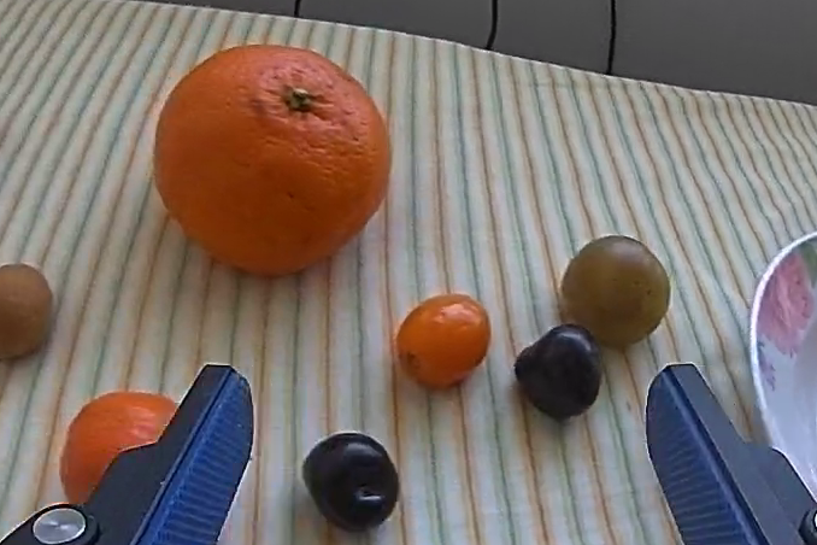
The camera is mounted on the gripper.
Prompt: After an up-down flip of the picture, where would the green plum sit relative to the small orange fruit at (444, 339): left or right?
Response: right

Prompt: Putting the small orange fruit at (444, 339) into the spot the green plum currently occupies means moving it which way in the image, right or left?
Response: right

